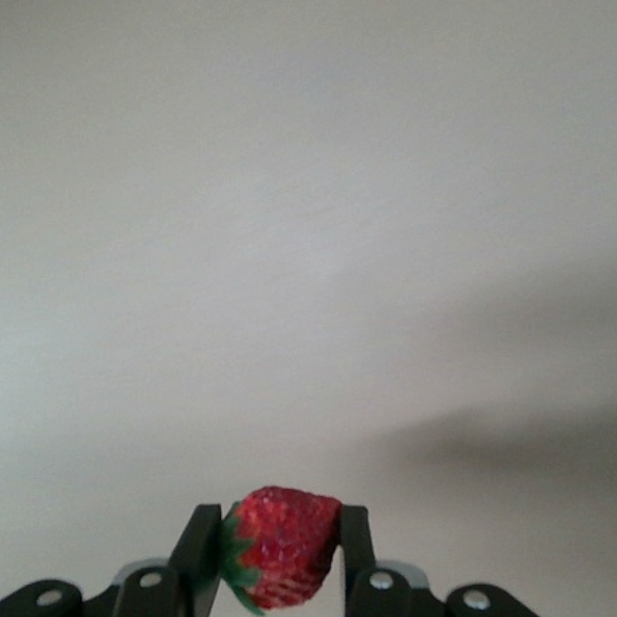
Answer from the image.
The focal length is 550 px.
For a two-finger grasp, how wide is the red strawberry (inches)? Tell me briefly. Roughly 1.2 in.
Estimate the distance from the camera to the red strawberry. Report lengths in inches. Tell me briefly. 5.6 in, roughly.
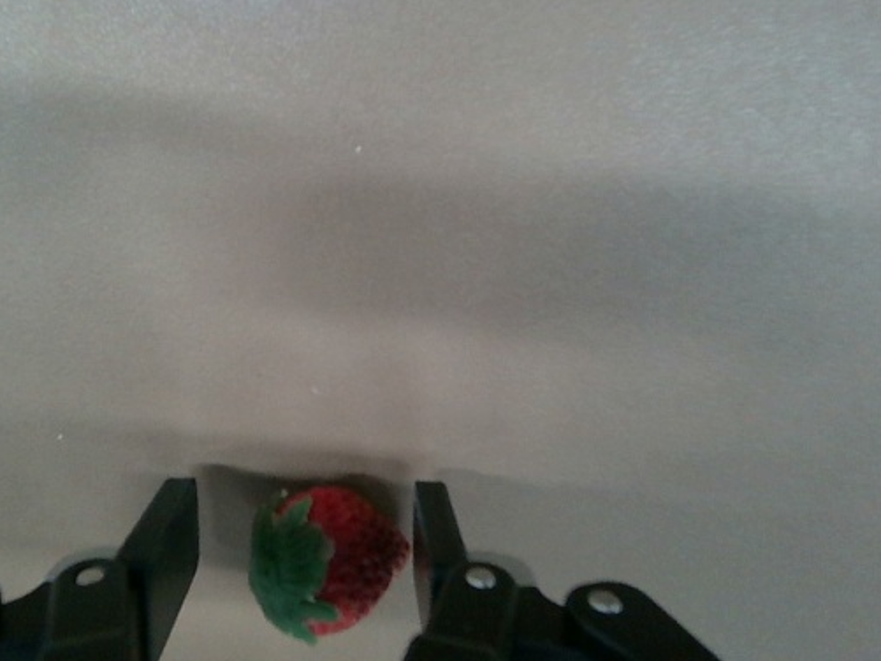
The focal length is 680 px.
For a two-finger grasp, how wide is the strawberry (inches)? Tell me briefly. Roughly 1.3 in.
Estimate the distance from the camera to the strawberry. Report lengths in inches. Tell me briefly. 5.7 in, roughly.
